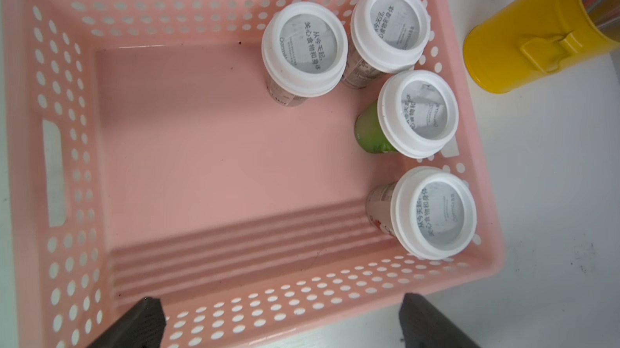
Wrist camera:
### By how much should the gripper move forward to bring its tips level with the yellow pencil cup at (546, 29)? Answer in a sentence.
Only counting the approach direction, the yellow pencil cup at (546, 29) is forward of the fingertip plane by 8.7 inches.

### Compute the x-y correction (tool frame, no approach) needed to point the gripper at the yellow pencil cup at (546, 29). Answer in a sentence.
To face the yellow pencil cup at (546, 29) head-on, the hand should translate 10.2 inches right and 3.1 inches up.

### Distance between end-effector fingertips and the pink basket at (46, 50)? Answer in a sentence.
The gap from the gripper tips to the pink basket at (46, 50) is around 8.9 inches.

